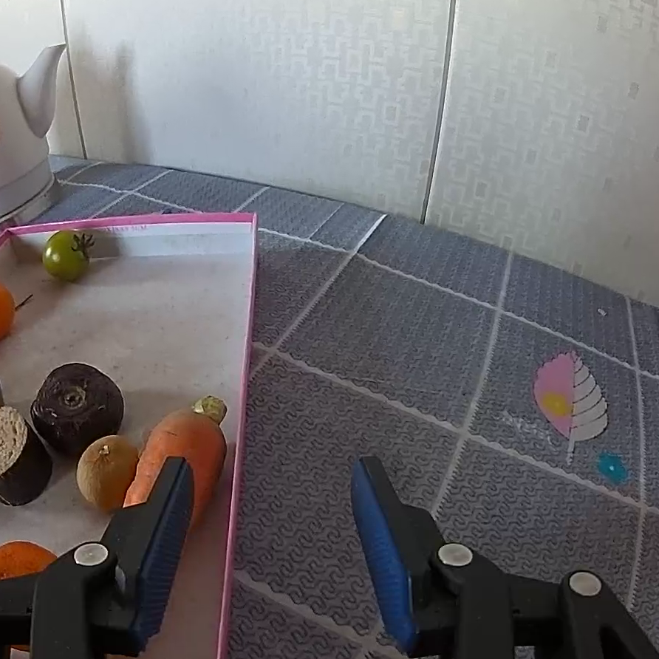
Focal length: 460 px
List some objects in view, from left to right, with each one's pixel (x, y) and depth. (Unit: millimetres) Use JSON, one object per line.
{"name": "green tomato", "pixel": [65, 257], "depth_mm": 263}
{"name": "dark purple round vegetable", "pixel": [77, 405], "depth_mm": 178}
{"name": "brown round fruit", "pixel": [106, 468], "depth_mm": 156}
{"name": "orange carrot", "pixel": [195, 435], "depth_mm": 162}

